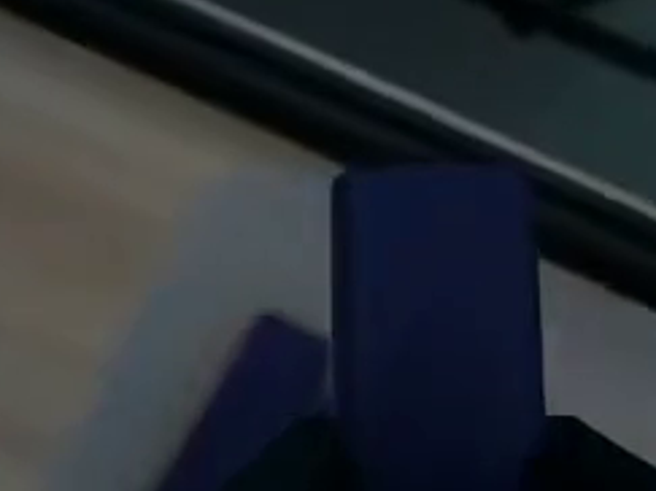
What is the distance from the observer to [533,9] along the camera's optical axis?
153.0 cm

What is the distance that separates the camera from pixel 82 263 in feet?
0.864

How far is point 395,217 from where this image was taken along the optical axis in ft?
0.318

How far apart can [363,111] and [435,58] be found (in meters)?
1.194

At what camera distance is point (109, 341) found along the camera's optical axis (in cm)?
25.2

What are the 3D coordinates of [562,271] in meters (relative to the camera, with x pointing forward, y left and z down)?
(0.284, -0.077, 0.009)

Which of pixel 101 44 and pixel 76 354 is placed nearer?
pixel 76 354

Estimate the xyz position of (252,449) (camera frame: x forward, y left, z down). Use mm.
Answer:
(236, 20, 56)

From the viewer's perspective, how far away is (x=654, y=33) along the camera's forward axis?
154.4 centimetres

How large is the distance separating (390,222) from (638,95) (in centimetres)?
148.1

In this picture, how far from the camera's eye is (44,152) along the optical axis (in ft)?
0.920

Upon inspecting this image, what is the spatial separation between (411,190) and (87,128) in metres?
0.211

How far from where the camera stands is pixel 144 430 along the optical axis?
0.241 m

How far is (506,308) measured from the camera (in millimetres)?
95

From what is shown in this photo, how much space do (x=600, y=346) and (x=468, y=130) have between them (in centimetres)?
8.2

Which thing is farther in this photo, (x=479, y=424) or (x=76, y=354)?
(x=76, y=354)

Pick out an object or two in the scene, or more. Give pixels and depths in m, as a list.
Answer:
- dark purple block [433,325]: 0.094 m

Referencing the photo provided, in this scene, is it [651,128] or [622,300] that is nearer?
[622,300]
